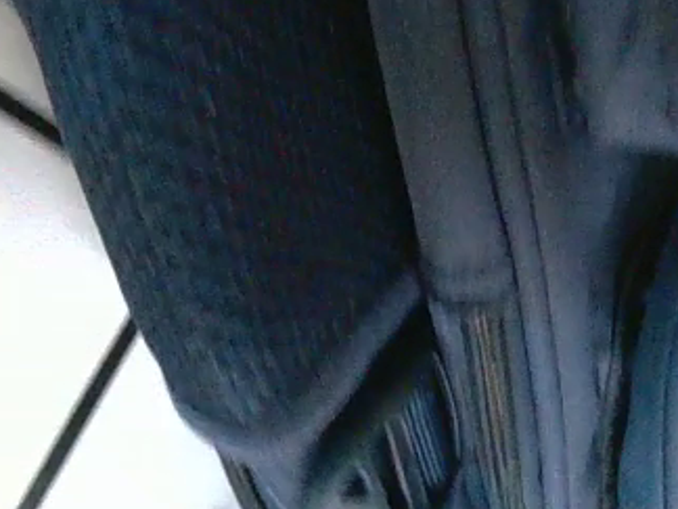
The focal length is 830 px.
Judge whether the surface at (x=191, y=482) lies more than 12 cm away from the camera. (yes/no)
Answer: yes
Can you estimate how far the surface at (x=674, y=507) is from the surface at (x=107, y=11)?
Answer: about 12 cm
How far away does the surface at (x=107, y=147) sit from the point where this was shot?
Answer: about 10 cm
